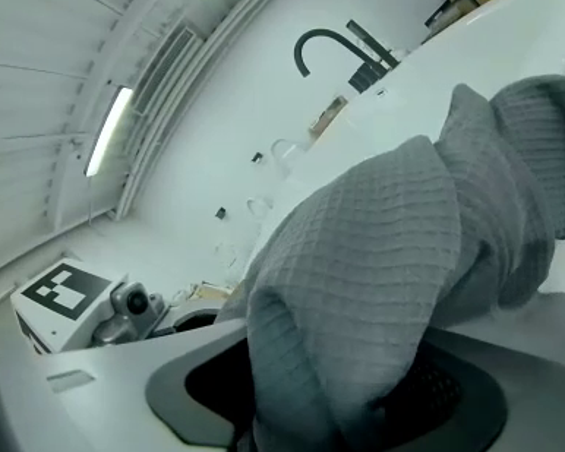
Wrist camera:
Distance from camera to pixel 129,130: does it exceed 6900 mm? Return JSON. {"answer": false}
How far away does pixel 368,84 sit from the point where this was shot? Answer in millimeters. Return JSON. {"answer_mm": 745}
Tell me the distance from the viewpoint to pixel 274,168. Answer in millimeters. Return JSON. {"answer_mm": 3446}
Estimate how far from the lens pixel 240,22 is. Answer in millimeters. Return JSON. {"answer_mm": 2525}
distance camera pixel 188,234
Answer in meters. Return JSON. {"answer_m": 4.020}
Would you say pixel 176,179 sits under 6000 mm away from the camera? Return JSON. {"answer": true}
